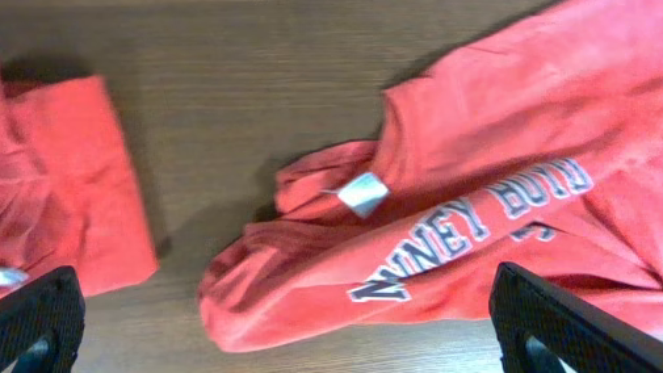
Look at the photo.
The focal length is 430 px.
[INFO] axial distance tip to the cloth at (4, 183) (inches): 8.0
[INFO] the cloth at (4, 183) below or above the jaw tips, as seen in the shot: above
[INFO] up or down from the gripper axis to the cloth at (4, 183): down
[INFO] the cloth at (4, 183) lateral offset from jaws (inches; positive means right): -8.6
